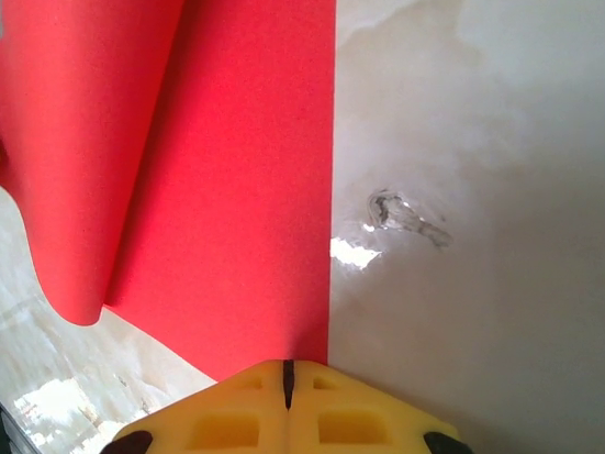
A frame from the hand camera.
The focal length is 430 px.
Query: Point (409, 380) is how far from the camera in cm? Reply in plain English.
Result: Point (409, 380) has a depth from the camera of 7.7 centimetres.
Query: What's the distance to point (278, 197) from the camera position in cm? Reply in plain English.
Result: The z-distance from the camera to point (278, 197) is 8.1 centimetres.
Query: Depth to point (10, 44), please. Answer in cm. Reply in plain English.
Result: The distance between the lens and point (10, 44) is 7.8 centimetres.
